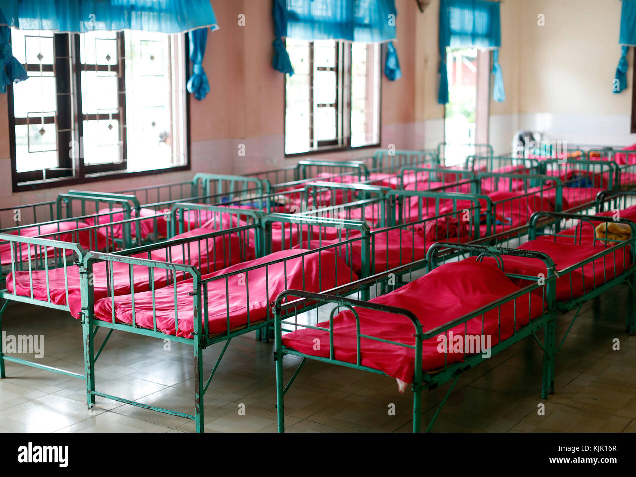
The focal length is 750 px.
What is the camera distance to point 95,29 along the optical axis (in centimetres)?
647

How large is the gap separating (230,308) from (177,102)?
4.28 m

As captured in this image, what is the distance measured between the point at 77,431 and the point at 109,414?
24 cm

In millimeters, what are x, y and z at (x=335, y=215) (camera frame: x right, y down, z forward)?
(151, -200, 6457)

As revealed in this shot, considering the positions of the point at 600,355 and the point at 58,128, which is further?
the point at 58,128

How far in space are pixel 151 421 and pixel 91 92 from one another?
4000 millimetres

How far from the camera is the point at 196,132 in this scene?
7964 millimetres

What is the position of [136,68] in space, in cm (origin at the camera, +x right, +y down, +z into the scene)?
(-180, -169, 744)

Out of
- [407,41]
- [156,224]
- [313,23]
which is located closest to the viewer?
[156,224]

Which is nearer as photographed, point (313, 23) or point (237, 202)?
point (237, 202)

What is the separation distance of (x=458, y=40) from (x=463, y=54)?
54.7 inches

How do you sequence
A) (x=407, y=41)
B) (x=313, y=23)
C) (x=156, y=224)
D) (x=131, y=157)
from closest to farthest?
(x=156, y=224) < (x=131, y=157) < (x=313, y=23) < (x=407, y=41)

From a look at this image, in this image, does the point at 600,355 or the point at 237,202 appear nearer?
the point at 600,355

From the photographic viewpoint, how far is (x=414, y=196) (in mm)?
6860

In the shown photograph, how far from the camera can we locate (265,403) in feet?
13.6

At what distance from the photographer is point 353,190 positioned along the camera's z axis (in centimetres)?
758

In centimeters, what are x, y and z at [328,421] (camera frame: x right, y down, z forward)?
(6, 96, 390)

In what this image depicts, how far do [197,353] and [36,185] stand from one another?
135 inches

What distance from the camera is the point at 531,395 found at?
4247 millimetres

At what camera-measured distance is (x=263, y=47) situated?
8.45 metres

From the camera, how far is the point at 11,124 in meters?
6.21

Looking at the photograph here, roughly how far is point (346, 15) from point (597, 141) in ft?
18.5

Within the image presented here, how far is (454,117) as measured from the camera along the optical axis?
13237 millimetres
